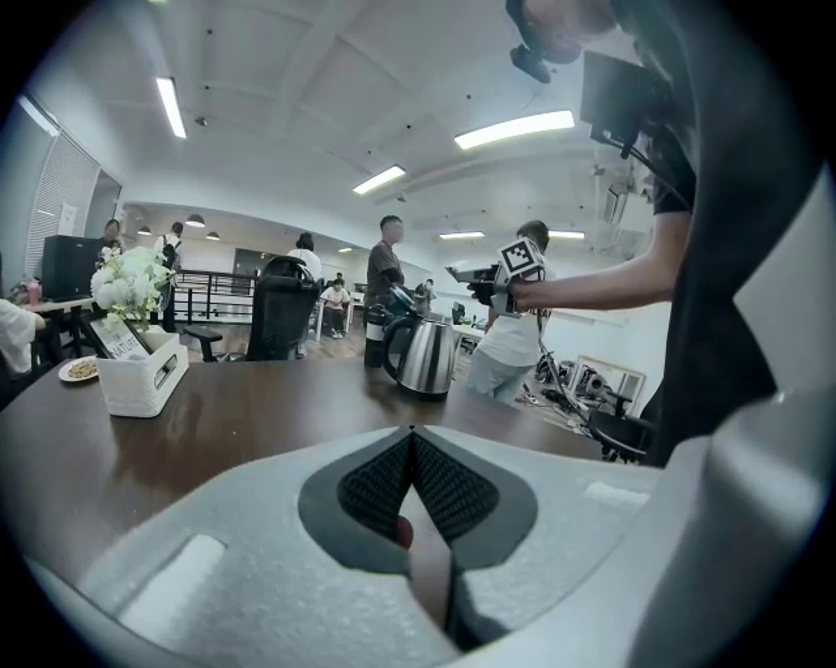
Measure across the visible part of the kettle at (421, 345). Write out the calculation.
Real size ≈ 20.1 cm
Endpoints: (407, 392), (429, 320)
Size in pixels = √((429 − 407)² + (392 − 320)²) = 75 px
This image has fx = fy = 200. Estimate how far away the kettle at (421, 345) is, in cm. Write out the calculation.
Distance from the camera = focal length × real size ÷ size in pixels = 200 × 20.1 ÷ 75 = 53.6 cm
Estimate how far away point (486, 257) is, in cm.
511.3
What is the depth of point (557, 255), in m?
4.130
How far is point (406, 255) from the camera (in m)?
5.463
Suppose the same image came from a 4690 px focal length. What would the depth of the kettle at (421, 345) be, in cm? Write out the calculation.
Distance from the camera = focal length × real size ÷ size in pixels = 4690 × 20.1 ÷ 75 = 1256.9 cm
